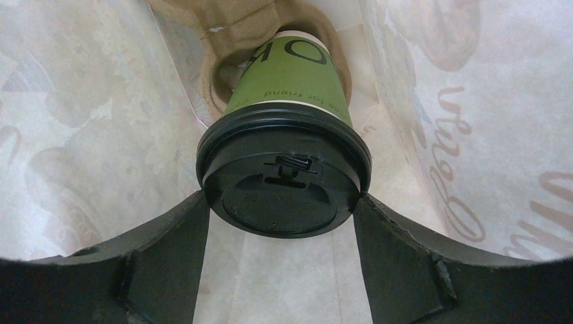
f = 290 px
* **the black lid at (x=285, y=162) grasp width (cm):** 8.5
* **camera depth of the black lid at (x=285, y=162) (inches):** 5.0
